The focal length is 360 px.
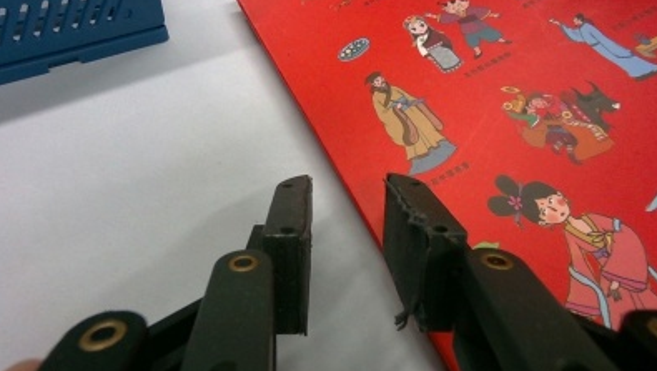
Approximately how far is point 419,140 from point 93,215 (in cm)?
10.4

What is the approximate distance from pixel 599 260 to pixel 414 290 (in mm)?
54

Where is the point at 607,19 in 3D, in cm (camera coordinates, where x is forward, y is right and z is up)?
(13.6, 10.5, 6.3)

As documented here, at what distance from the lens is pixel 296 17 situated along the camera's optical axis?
15.9cm

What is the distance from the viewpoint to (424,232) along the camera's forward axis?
71 mm

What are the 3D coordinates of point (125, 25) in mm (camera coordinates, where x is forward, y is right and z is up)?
(145, -84, 66)

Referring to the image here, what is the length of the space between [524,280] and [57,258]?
117 mm

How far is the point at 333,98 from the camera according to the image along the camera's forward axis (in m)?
0.13

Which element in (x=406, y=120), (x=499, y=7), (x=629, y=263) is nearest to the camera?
(x=629, y=263)

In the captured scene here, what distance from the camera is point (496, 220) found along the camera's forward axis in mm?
100

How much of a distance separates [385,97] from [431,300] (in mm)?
75

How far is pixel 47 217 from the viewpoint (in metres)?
0.11

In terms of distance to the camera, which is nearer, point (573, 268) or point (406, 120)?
point (573, 268)

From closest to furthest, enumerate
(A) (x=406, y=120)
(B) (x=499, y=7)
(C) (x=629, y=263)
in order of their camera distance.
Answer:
(C) (x=629, y=263), (A) (x=406, y=120), (B) (x=499, y=7)

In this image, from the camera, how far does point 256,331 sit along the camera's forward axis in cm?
5.2

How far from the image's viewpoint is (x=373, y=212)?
0.12 metres

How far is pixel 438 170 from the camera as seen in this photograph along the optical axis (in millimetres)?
108

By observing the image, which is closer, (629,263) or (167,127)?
(629,263)

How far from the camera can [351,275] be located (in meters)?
0.11

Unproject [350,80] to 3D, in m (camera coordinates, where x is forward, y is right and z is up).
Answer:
(0.131, 0.008, 0.038)

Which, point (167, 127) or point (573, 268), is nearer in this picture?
point (573, 268)

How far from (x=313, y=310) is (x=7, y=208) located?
9.7 cm

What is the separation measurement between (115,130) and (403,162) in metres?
0.10
